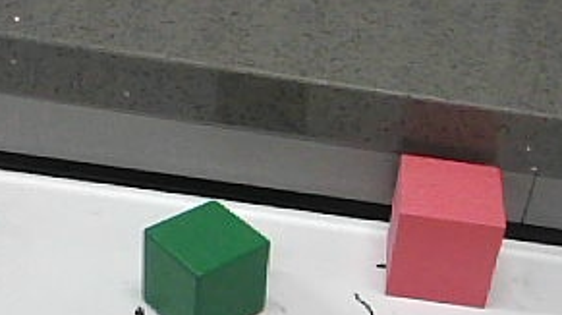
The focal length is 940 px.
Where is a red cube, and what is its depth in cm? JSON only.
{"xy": [449, 217], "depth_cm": 51.2}
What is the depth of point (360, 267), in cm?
56.1
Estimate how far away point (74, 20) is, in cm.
57.1
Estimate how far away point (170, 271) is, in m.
0.480
